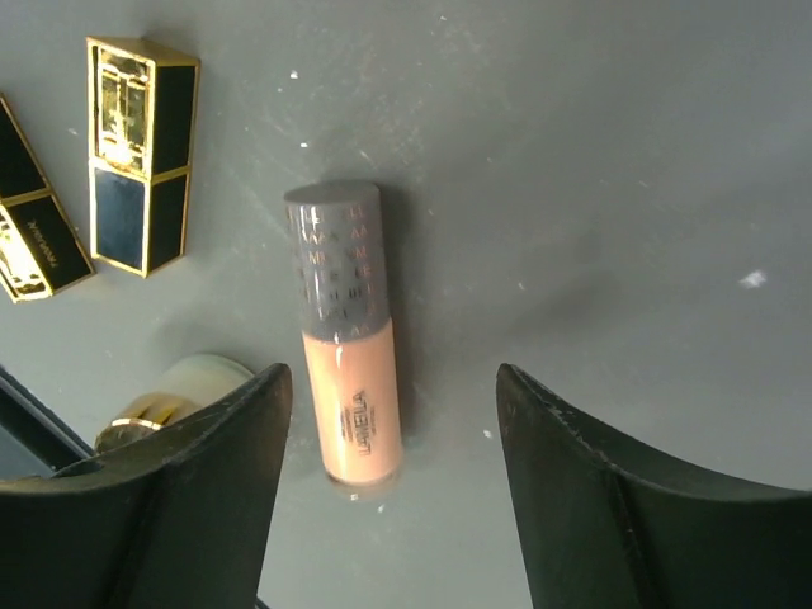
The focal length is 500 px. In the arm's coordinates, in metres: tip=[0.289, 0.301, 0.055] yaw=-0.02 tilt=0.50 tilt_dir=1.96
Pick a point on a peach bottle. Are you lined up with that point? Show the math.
Peach bottle: pixel (349, 343)
Spot straight below the gripper: (417, 320)
Gap right in the image ≈ -0.018 m
Gap up in the image ≈ 0.003 m
Image right, in the arm's axes = (cos(yaw), sin(yaw)) = (cos(-0.02), sin(-0.02)) = (1.000, -0.020)
Image up, in the arm's axes = (-sin(yaw), cos(yaw)) = (0.020, 1.000)
Move = gap right × image right + gap up × image up = -0.018 × (1.000, -0.020) + 0.003 × (0.020, 1.000) = (-0.018, 0.003) m
Goal = tip + move = (0.289, 0.301) + (-0.018, 0.003) = (0.271, 0.304) m
Distance to move = √((-0.018)² + 0.003²) = 0.018 m
Lined up (within 0.02 m)? 0.018 < 0.02, so yes
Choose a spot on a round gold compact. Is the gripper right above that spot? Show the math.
Round gold compact: pixel (178, 393)
Spot straight below the gripper: (417, 320)
Gap right in the image ≈ -0.092 m
Gap up in the image ≈ -0.032 m
Image right, in the arm's axes = (cos(yaw), sin(yaw)) = (cos(-0.02), sin(-0.02)) = (1.000, -0.020)
Image up, in the arm's axes = (-sin(yaw), cos(yaw)) = (0.020, 1.000)
Move = gap right × image right + gap up × image up = -0.092 × (1.000, -0.020) + (-0.032) × (0.020, 1.000) = (-0.093, -0.030) m
Goal = tip + move = (0.289, 0.301) + (-0.093, -0.030) = (0.196, 0.271) m
Distance to move = √((-0.093)² + (-0.030)²) = 0.098 m
Lined up (within 0.02 m)? 0.098 ≥ 0.02, so no
